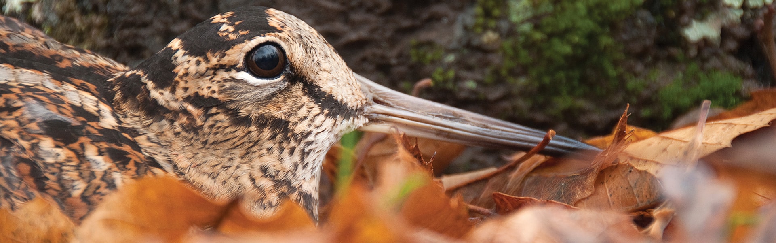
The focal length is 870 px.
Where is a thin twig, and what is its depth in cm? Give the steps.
Position in the image: (511, 163)
Edge pixels: (446, 192), (554, 135)
Size in pixels = sqrt((554 - 446)^2 + (192 - 135)^2) = 122 px
Real size ≈ 3.8 cm
Depth = focal length * real size / size in pixels = 870 * 3.8 / 122 = 27.1 cm
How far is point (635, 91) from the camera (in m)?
0.346
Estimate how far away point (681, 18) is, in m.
0.339
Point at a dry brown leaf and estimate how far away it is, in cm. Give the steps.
Position in the image: (584, 181)
Edge pixels: (483, 190), (654, 177)
Size in pixels = sqrt((654 - 483)^2 + (190 - 177)^2) = 171 px
Real size ≈ 4.9 cm
Depth = focal length * real size / size in pixels = 870 * 4.9 / 171 = 24.9 cm
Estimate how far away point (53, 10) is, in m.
0.353
